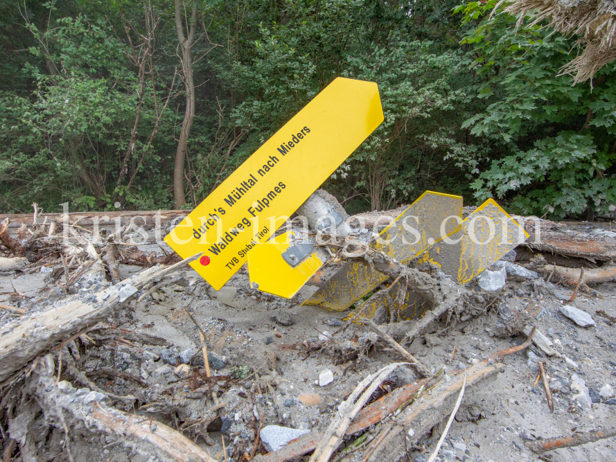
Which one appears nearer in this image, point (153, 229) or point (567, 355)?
point (567, 355)

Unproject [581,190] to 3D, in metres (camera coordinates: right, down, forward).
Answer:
(3.93, -0.58, 4.99)

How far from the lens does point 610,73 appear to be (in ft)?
15.1

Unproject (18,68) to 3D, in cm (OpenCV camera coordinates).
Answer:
(-681, -381, 790)

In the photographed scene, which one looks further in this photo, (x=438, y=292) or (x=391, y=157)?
(x=391, y=157)

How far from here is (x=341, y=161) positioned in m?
2.43

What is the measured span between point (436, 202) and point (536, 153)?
3500 mm

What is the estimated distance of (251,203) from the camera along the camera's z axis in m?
2.33

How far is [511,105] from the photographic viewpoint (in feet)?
16.3

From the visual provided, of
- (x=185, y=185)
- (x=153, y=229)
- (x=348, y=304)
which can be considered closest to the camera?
(x=348, y=304)

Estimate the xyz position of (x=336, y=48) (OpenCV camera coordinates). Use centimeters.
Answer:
(57, -368, 689)

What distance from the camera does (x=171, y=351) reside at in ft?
7.31

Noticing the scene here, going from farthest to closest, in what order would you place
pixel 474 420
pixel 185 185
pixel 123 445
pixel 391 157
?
1. pixel 185 185
2. pixel 391 157
3. pixel 474 420
4. pixel 123 445

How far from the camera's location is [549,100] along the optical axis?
501 cm

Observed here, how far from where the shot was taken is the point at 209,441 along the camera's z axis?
5.21 ft

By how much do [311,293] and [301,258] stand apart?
1271 mm

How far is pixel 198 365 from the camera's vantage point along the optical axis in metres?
2.16

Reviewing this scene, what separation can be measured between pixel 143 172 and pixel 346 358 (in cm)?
825

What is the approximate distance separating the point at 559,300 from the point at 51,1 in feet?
35.4

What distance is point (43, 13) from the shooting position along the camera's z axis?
7889 millimetres

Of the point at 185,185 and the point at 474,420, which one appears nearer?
the point at 474,420

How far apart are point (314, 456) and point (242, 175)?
5.40 feet

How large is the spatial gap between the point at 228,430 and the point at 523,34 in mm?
5580
